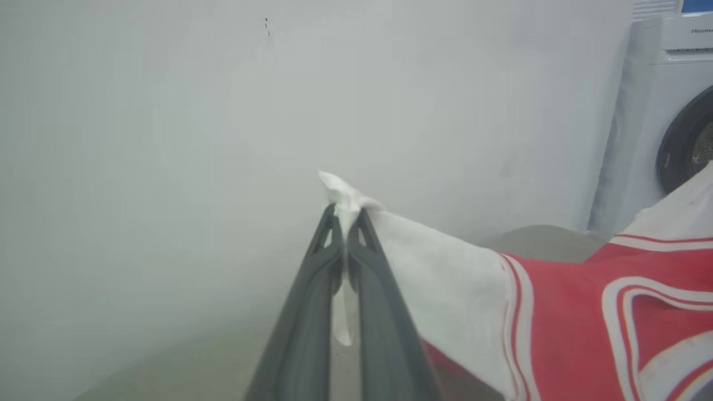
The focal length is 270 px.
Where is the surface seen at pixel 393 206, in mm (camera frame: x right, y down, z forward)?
(96, 36, 674)

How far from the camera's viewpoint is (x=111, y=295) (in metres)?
0.530

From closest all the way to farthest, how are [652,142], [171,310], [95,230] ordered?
[95,230] < [171,310] < [652,142]

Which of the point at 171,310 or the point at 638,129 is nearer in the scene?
the point at 171,310

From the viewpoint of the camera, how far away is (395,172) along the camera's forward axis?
2.134 feet

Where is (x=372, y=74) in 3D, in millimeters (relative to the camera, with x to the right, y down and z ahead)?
(36, -245, 565)

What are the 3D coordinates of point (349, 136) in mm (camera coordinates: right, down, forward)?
(-12, -119, 589)

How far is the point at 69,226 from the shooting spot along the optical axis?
473 mm

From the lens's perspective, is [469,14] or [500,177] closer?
[469,14]

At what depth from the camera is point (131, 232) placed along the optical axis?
1.670ft

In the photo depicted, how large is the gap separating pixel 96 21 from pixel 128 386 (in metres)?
0.573

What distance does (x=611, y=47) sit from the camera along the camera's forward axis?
29.41 inches

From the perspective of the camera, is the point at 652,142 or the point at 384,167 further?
the point at 652,142

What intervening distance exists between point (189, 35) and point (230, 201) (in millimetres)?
302

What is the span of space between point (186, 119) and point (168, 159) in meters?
0.082

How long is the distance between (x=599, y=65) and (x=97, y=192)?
126.1 centimetres

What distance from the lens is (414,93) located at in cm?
60.6

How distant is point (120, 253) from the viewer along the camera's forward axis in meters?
0.513

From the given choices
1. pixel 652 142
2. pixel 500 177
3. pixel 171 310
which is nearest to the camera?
pixel 171 310

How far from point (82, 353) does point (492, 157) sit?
3.492 ft

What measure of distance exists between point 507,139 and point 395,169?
0.336 meters

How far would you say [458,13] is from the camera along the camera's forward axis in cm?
58.0

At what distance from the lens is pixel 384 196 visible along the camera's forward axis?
65.5cm
